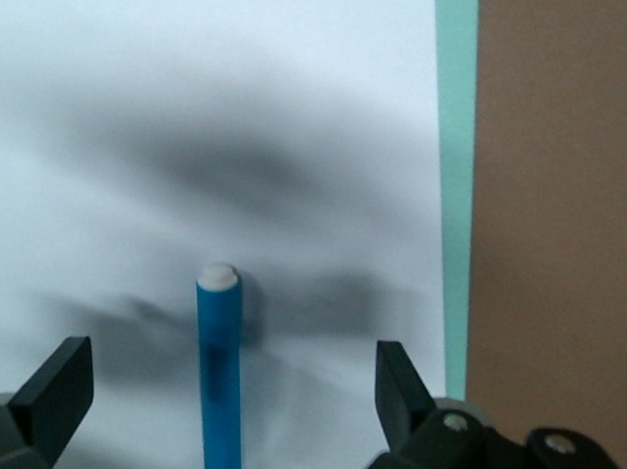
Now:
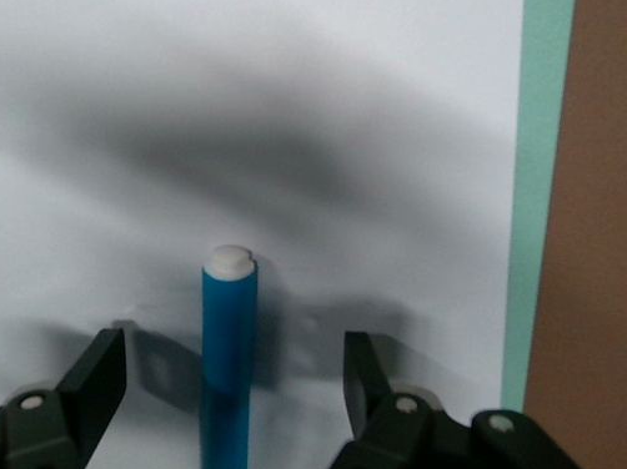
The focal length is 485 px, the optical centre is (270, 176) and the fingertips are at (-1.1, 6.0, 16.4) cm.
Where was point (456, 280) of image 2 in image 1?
[402, 255]
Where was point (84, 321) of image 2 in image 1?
[97, 297]
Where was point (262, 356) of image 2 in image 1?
[247, 323]
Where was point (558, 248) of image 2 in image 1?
[483, 223]
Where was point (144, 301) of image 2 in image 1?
[148, 278]
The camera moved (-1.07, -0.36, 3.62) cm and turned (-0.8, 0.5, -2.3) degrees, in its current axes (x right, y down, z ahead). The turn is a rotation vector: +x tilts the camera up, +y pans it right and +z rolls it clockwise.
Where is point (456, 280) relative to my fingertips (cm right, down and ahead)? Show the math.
Match in image 1: (402, 255)
Lens distortion: small
Without the rotation = (402, 255) rotated by (0.8, -0.5, 2.3) degrees = (394, 253)
Parallax in x = 394 - 456 = -62 px
Pixels from centre = 394 - 270 = 124 px
Depth = (focal length * move right - pixels from centre * move ahead) / parallax = (485 * (-1.07) - 124 * 3.62) / (-62) = (-518.95 - 448.88) / (-62) = -967.83 / (-62) = 15.6 cm
Right of the camera = (x - centre x) * depth / focal length = (456 - 270) * 15.6 / 485 = 6.0 cm
Down from the camera = (y - centre y) * depth / focal length = (280 - 176) * 15.6 / 485 = 3.3 cm
Offset = (right, down, depth) - fingertips = (6.0, 3.3, 15.6) - (-1.1, 6.0, 16.4) = (7.1, -2.7, -0.8) cm
Between the fingers? no
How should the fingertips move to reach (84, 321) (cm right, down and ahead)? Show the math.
Match in image 1: (97, 297)
Lens distortion: small
Without the rotation = (97, 297) rotated by (0.8, -0.5, 2.3) degrees = (88, 283)
Parallax in y = 283 - 321 = -38 px
Pixels from centre = 283 - 176 = 107 px
Depth = (focal length * move down - pixels from centre * move ahead) / parallax = (485 * (-0.36) - 107 * 3.62) / (-38) = (-174.6 - 387.34) / (-38) = -561.94 / (-38) = 14.8 cm
Right of the camera = (x - centre x) * depth / focal length = (84 - 270) * 14.8 / 485 = -5.7 cm
Down from the camera = (y - centre y) * depth / focal length = (321 - 176) * 14.8 / 485 = 4.4 cm
Offset = (right, down, depth) - fingertips = (-5.7, 4.4, 14.8) - (-1.1, 6.0, 16.4) = (-4.6, -1.6, -1.6) cm
Between the fingers? maybe
